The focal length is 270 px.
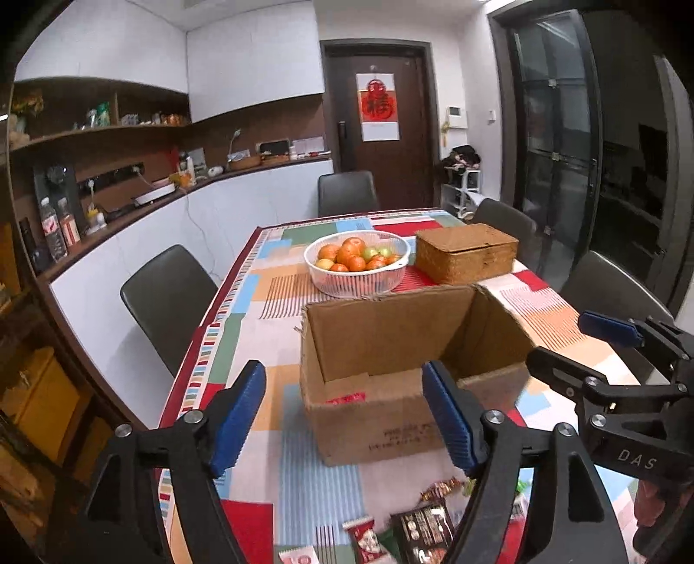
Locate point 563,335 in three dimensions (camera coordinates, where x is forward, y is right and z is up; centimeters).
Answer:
(39.4, 43.6, -8.0)

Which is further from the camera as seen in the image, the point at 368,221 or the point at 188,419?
the point at 368,221

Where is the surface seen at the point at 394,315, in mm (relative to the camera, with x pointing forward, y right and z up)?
(327, 63, -25)

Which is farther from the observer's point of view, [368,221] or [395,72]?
[395,72]

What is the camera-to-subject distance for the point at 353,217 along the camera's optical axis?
1.105 metres

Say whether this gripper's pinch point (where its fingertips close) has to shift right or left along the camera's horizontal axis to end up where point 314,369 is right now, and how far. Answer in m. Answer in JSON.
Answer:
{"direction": "left", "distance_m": 0.033}

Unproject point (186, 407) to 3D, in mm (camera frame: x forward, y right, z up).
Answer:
(352, -257, -183)

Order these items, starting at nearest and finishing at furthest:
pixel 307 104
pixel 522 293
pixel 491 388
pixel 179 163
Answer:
1. pixel 491 388
2. pixel 522 293
3. pixel 179 163
4. pixel 307 104

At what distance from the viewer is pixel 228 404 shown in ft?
0.284

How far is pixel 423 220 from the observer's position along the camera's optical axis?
100.2 cm

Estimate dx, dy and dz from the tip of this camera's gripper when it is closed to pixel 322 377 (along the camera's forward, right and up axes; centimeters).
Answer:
(24.7, -3.1, -8.5)

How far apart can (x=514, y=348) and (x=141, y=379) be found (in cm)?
116.2

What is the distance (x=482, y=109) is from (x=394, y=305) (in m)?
2.167

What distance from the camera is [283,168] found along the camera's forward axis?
5.608ft

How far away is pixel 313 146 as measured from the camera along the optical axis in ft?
6.081

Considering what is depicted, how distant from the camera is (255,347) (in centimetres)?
47.1

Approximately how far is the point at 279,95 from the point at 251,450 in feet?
6.419

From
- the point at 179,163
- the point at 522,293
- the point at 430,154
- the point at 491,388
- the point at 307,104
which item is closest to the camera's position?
the point at 491,388

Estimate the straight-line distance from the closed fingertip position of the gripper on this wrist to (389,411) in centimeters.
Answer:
10.4

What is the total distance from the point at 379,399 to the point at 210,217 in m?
1.773

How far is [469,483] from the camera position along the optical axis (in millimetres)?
226

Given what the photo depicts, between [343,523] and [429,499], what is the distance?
0.096 m

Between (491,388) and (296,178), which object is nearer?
(491,388)

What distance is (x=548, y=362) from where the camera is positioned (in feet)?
0.351

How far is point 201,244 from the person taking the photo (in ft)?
4.731

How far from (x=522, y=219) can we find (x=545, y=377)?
0.805 meters

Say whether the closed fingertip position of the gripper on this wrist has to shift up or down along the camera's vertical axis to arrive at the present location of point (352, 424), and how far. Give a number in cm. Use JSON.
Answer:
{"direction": "down", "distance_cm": 7.6}
